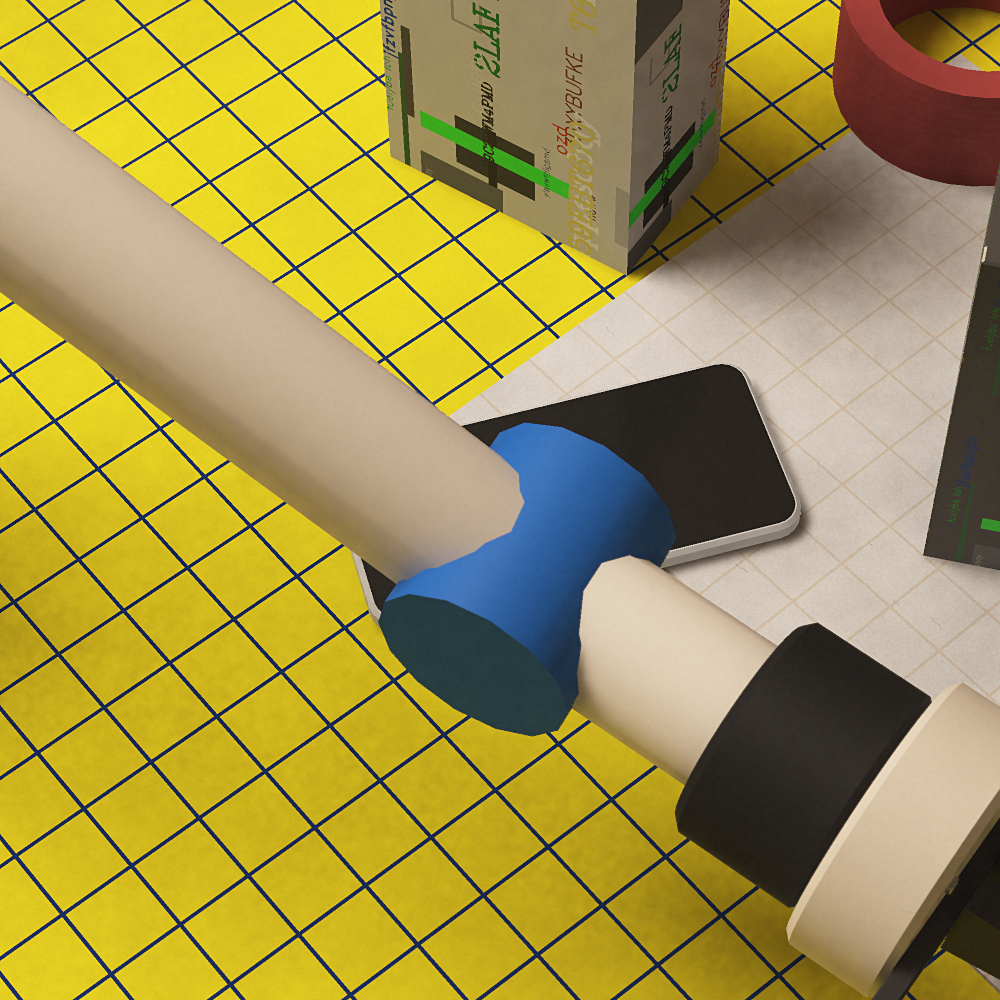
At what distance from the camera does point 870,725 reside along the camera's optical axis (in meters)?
0.74

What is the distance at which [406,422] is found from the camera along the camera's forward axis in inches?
29.96

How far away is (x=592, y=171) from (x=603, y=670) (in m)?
0.28

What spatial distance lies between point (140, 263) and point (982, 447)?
30.2cm

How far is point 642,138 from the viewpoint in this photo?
0.98 meters

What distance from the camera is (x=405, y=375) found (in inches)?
39.93

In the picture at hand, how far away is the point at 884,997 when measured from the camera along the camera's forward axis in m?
0.73

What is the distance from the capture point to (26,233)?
2.388 ft

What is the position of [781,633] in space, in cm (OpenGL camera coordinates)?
(9.3, -4.4, -95.1)

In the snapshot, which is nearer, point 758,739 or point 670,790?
point 758,739

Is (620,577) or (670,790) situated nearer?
(620,577)

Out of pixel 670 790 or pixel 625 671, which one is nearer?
pixel 625 671

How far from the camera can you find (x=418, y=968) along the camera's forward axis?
0.89m

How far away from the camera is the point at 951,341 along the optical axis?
101.6 cm

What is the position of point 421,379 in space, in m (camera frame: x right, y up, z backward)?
(-0.027, 0.042, -1.013)

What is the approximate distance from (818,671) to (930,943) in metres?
0.07

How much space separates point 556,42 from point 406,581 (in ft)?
0.85

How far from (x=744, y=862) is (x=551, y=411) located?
10.69 inches

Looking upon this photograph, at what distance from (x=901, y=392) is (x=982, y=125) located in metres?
0.10

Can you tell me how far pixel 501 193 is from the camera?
104.4cm

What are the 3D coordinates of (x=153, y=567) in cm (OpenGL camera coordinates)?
(-11.6, -2.3, -97.1)
